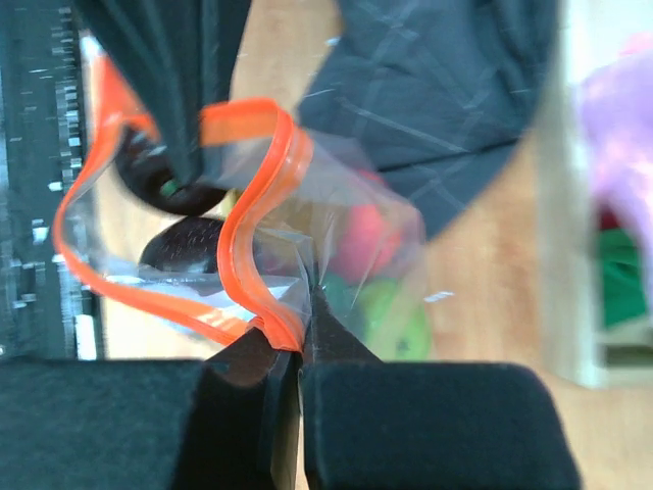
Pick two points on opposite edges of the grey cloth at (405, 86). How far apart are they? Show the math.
Actual size ≈ 18.2 cm
Edge pixels: (327, 57), (522, 130)
Size in pixels = sqrt((522 - 327)^2 + (130 - 57)^2) = 208 px
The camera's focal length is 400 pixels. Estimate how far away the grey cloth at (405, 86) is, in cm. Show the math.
Depth = focal length * actual size / size in pixels = 400 * 18.2 / 208 = 35.0 cm
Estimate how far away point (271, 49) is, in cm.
36.2
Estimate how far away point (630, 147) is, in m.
0.17
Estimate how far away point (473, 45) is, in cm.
34.3
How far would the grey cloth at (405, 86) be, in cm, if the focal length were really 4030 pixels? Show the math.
Depth = focal length * actual size / size in pixels = 4030 * 18.2 / 208 = 352.6 cm
